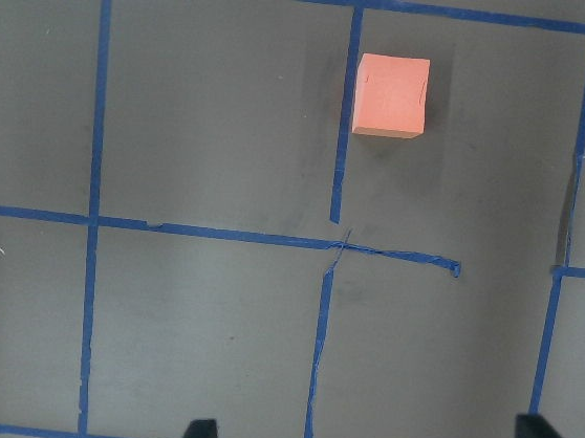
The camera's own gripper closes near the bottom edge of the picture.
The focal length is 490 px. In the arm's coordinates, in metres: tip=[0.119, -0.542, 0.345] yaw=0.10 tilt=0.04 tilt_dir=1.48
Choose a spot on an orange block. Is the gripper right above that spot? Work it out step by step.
Orange block: at (391, 84)
Where the gripper would land: (337, 283)
Offset right in the image ≈ 0.049 m
Offset up in the image ≈ 0.183 m
Image right, in the arm's axes = (cos(yaw), sin(yaw)) = (cos(0.10), sin(0.10)) = (0.995, 0.100)
Image up, in the arm's axes = (-sin(yaw), cos(yaw)) = (-0.100, 0.995)
Move = offset right × image right + offset up × image up = 0.049 × (0.995, 0.100) + 0.183 × (-0.100, 0.995) = (0.030, 0.187) m
New position = tip + move = (0.119, -0.542) + (0.030, 0.187) = (0.149, -0.355) m
Length of the move = √(0.030² + 0.187²) = 0.189 m
Lined up (within 0.02 m)? 0.189 ≥ 0.02, so no
